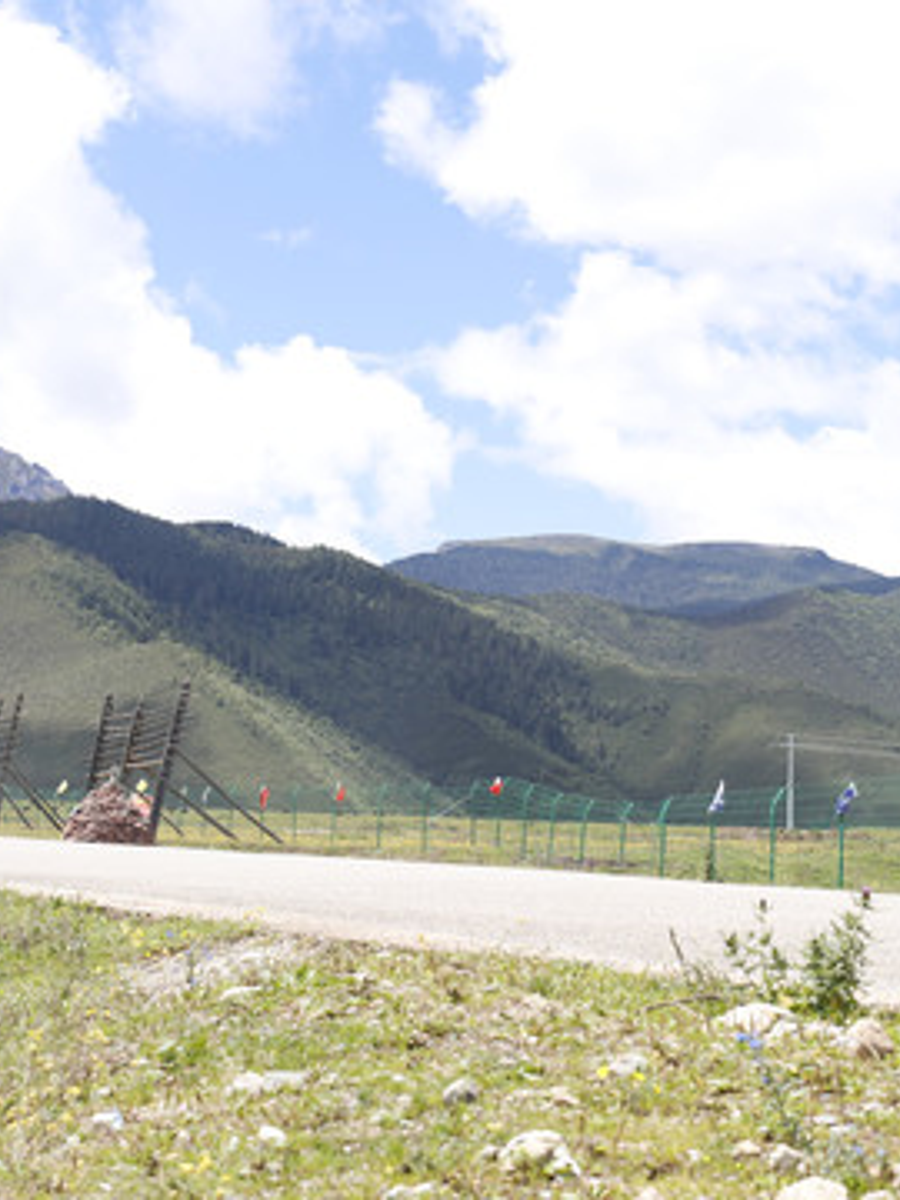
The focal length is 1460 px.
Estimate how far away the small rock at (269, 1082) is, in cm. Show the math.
Edge pixels: (229, 1084), (307, 1080)
Real span ≈ 32.1 cm
Span in the image = sqrt((307 - 229)^2 + (1084 - 1080)^2) = 78 px
Distance from the camera = focal length * real span / span in the image = 1460 * 32.1 / 78 = 600.8 cm
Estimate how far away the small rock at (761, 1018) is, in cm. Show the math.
Edge pixels: (717, 1020), (796, 1020)
Real span ≈ 35.6 cm
Span in the image = 796 - 717 = 79 px
Distance from the camera = focal length * real span / span in the image = 1460 * 35.6 / 79 = 657.9 cm
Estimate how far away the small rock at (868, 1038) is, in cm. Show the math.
Edge pixels: (842, 1042), (893, 1042)
Real span ≈ 21.2 cm
Span in the image = 893 - 842 = 51 px
Distance from the camera = focal length * real span / span in the image = 1460 * 21.2 / 51 = 606.9 cm
